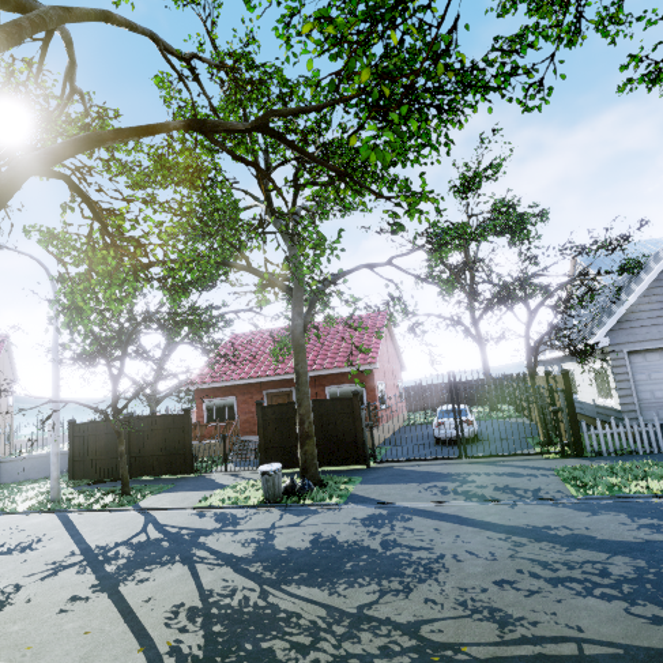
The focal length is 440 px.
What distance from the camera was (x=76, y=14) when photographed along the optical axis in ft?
23.8

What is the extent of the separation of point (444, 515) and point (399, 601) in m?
3.86

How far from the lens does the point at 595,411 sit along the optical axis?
17.9 m

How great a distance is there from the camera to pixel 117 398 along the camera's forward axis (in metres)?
14.5

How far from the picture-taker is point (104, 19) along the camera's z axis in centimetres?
790

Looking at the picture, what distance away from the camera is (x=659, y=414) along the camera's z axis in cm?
1468

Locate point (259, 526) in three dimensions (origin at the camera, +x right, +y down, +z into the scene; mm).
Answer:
(-1660, 4430, 10049)

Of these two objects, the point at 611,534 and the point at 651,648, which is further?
the point at 611,534

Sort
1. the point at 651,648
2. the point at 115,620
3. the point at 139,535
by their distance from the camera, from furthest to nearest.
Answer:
the point at 139,535 → the point at 115,620 → the point at 651,648

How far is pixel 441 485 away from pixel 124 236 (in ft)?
32.2

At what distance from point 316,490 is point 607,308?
1320 centimetres

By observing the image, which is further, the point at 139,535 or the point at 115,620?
the point at 139,535

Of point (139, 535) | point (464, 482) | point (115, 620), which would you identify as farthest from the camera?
point (464, 482)

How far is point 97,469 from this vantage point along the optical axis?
1851 centimetres

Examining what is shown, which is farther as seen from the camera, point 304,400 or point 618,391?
point 618,391

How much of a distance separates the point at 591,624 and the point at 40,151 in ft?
29.5

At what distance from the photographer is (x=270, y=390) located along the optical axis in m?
22.6

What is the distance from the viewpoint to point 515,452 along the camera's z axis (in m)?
14.1

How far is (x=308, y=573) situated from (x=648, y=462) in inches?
379

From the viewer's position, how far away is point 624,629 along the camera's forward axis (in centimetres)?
488

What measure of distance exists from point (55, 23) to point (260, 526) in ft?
34.1

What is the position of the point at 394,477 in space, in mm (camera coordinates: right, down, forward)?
(1876, 4392, 13357)

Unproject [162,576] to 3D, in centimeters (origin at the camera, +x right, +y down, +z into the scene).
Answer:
(-293, 423, 762)
